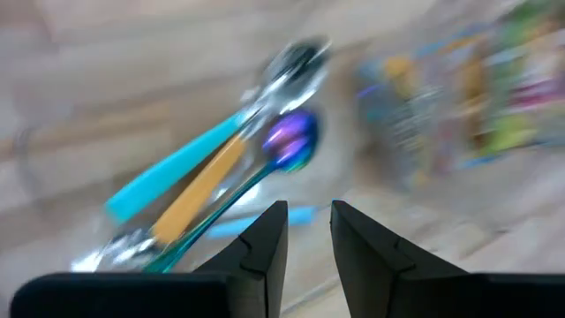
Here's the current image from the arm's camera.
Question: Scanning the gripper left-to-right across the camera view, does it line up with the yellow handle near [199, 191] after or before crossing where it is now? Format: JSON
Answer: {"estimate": "before"}

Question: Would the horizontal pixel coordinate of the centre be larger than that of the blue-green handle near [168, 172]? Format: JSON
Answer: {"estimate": "yes"}

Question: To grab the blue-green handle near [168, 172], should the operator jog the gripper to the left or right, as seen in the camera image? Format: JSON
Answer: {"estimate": "left"}

